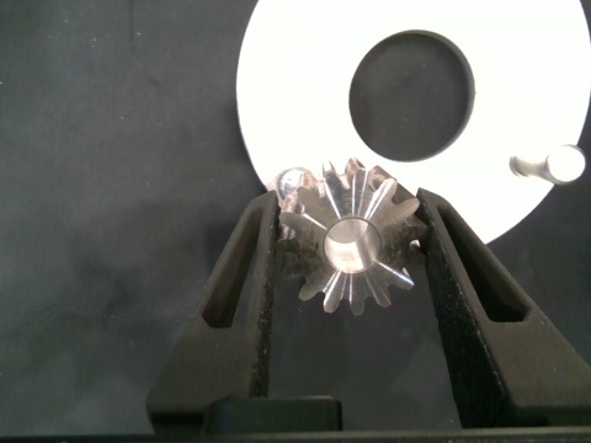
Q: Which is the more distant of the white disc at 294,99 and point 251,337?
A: the white disc at 294,99
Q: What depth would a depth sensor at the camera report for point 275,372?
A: 19.6 centimetres
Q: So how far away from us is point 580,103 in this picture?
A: 14.9 centimetres
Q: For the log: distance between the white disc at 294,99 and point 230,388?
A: 11.8 centimetres
